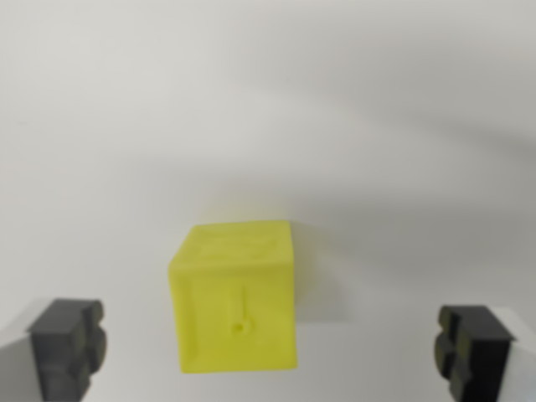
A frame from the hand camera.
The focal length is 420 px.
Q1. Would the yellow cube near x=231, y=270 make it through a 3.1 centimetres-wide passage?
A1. no

